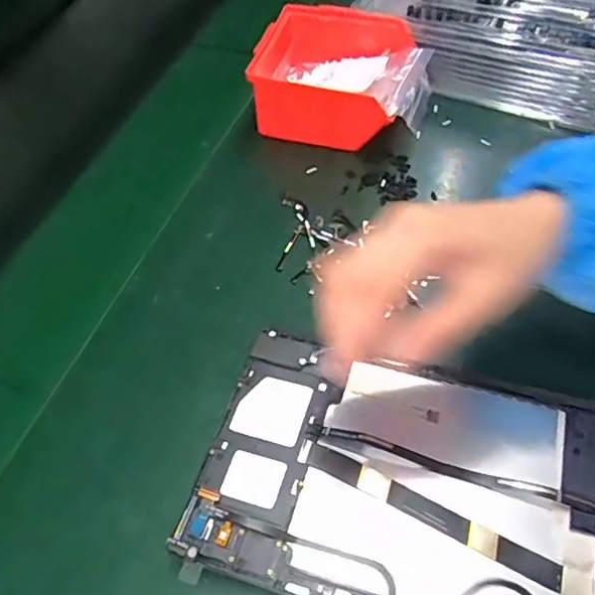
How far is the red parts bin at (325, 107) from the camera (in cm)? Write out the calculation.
Edge pixels: (255, 48), (415, 47)
Actual size ≈ 15.1 cm
Size in pixels = sqrt((415 - 255)^2 + (48 - 47)^2) = 160 px
Focal length ≈ 570 px
Depth = focal length * actual size / size in pixels = 570 * 15.1 / 160 = 53.8 cm
